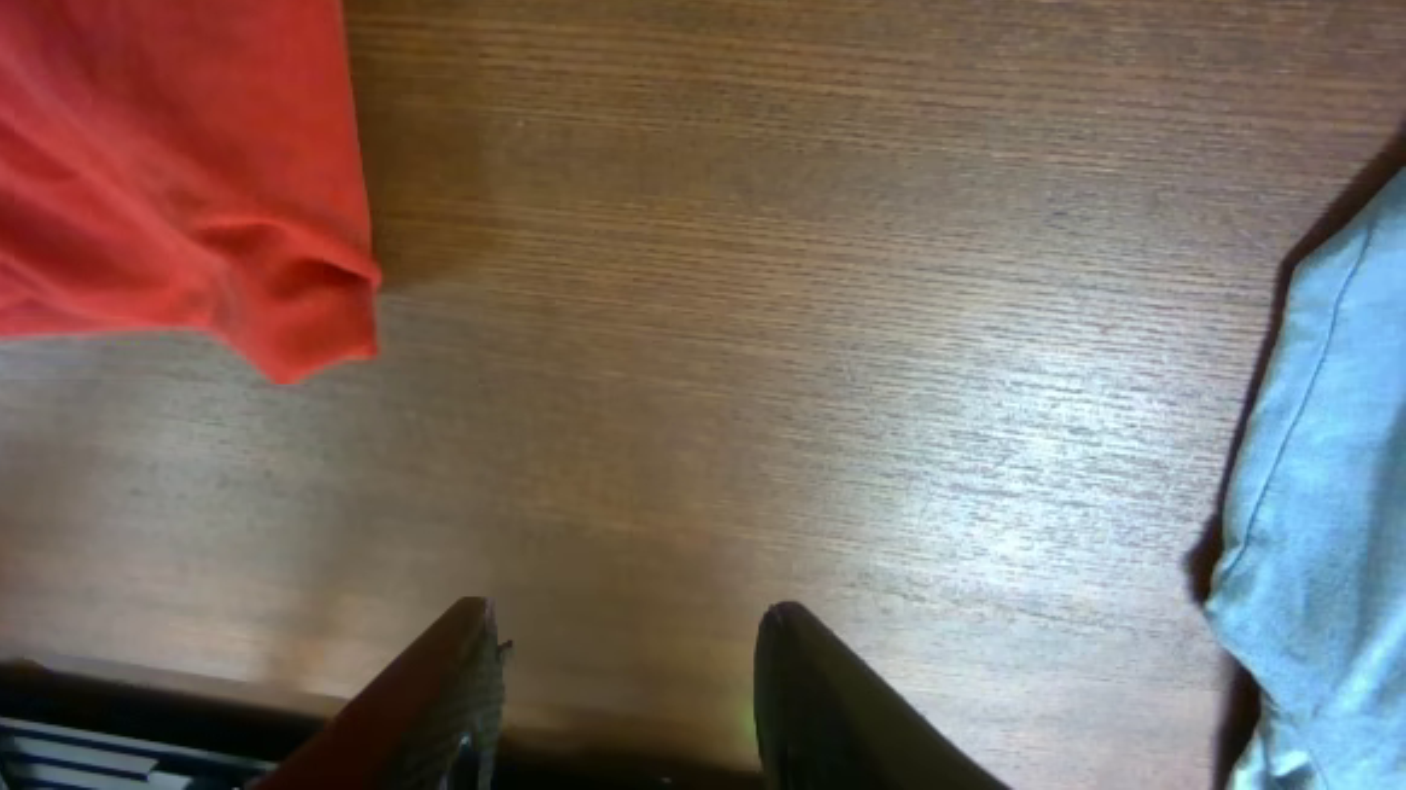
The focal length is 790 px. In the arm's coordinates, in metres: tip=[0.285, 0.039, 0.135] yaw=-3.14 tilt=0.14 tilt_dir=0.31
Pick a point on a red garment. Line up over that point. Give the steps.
Red garment: pixel (114, 182)
Spot straight below the gripper: (697, 245)
Error right in the image: about -0.174 m
Error up in the image: about 0.013 m
Image right, in the arm's axes = (cos(yaw), sin(yaw)) = (cos(-3.14), sin(-3.14)) = (-1.000, -0.002)
Image up, in the arm's axes = (-sin(yaw), cos(yaw)) = (0.002, -1.000)
Move = error right * image right + error up * image up = -0.174 * (-1.000, -0.002) + 0.013 * (0.002, -1.000) = (0.174, -0.013) m
New position = tip + move = (0.285, 0.039) + (0.174, -0.013) = (0.459, 0.026) m
Length of the move = sqrt(0.174^2 + (-0.013)^2) = 0.174 m
Already lined up (within 0.02 m)? 0.174 >= 0.02, so no
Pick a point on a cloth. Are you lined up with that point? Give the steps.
Cloth: pixel (1305, 607)
Spot straight below the gripper: (697, 245)
Error right in the image: about 0.187 m
Error up in the image: about -0.098 m
Image right, in the arm's axes = (cos(yaw), sin(yaw)) = (cos(-3.14), sin(-3.14)) = (-1.000, -0.002)
Image up, in the arm's axes = (-sin(yaw), cos(yaw)) = (0.002, -1.000)
Move = error right * image right + error up * image up = 0.187 * (-1.000, -0.002) + (-0.098) * (0.002, -1.000) = (-0.187, 0.098) m
New position = tip + move = (0.285, 0.039) + (-0.187, 0.098) = (0.098, 0.137) m
Length of the move = sqrt((-0.187)^2 + 0.098^2) = 0.211 m
Lined up (within 0.02 m)? 0.211 >= 0.02, so no
